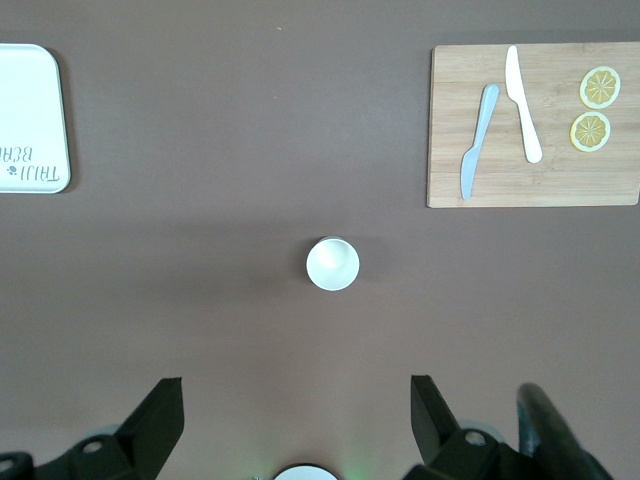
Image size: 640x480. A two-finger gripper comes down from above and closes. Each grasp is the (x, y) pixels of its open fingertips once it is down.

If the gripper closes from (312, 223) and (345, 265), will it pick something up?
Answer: No

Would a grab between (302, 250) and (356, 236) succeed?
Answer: Yes

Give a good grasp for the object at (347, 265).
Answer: [[303, 263], [361, 259]]

